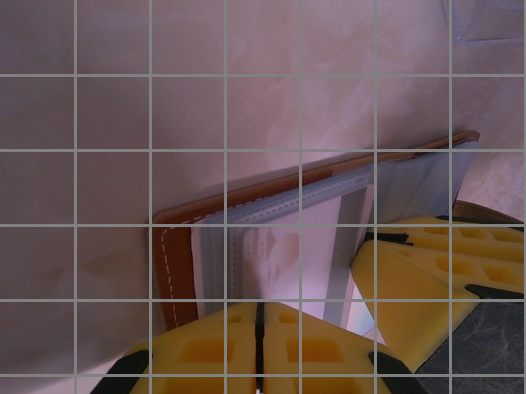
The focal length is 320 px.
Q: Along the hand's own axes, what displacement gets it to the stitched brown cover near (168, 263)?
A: Left 2.2 centimetres, up 2.5 centimetres, back 0.7 centimetres
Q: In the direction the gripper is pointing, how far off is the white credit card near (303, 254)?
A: 1.6 centimetres
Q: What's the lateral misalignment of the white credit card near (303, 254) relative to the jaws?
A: Right 1.4 centimetres
